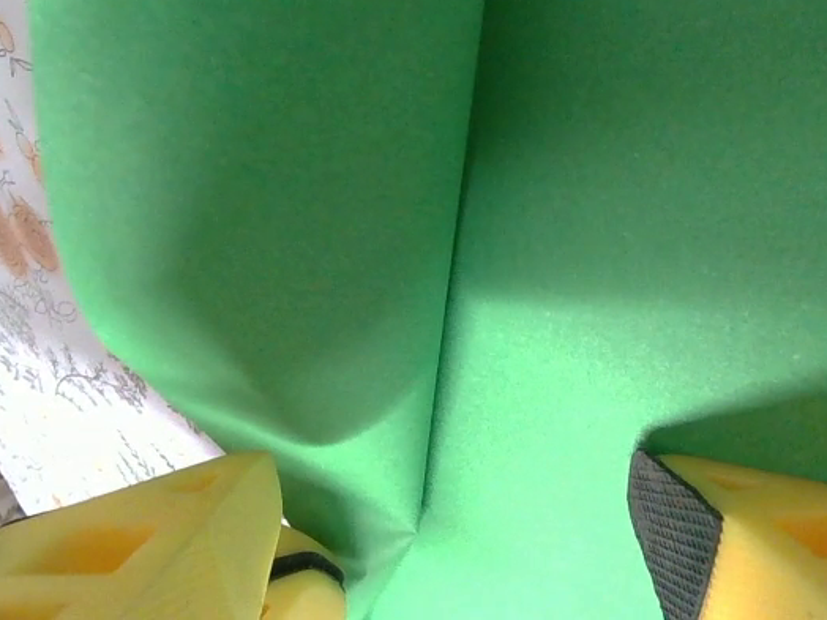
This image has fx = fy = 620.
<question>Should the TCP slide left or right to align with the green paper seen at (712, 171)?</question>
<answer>right</answer>
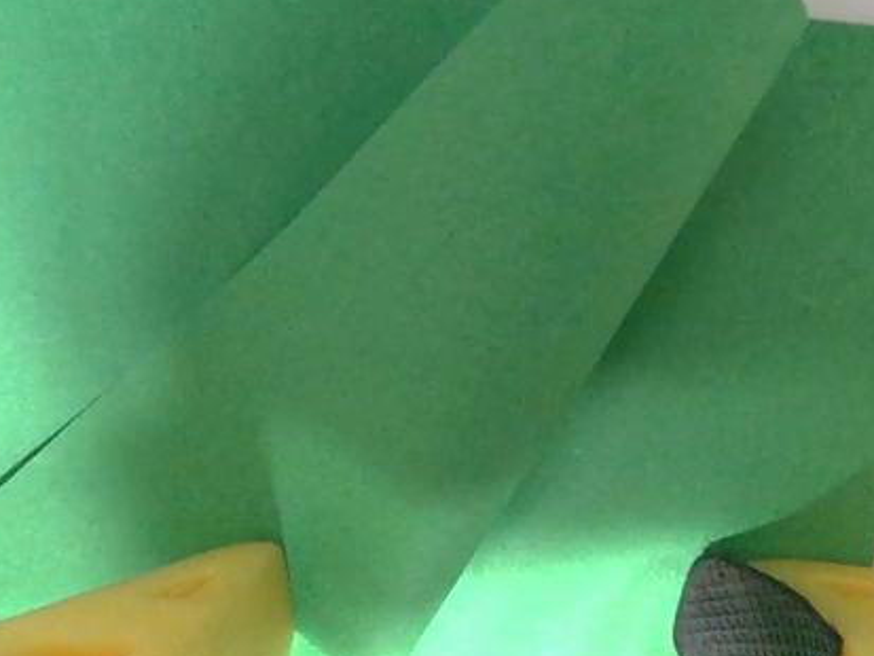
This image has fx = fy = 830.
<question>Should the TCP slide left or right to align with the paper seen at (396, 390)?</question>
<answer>left</answer>
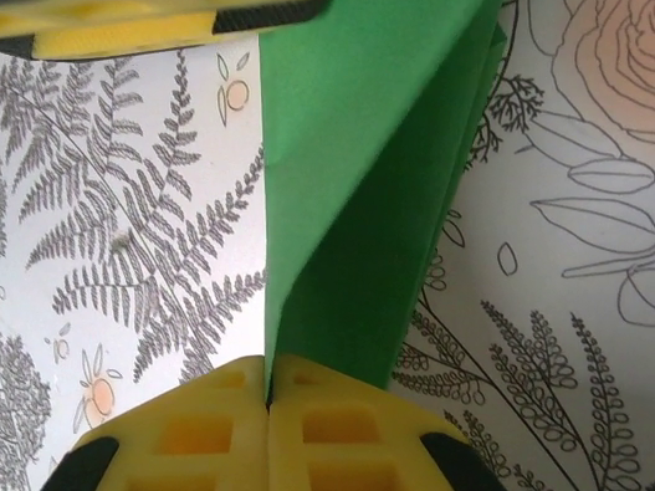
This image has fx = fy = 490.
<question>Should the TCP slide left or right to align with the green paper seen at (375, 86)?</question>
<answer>right</answer>
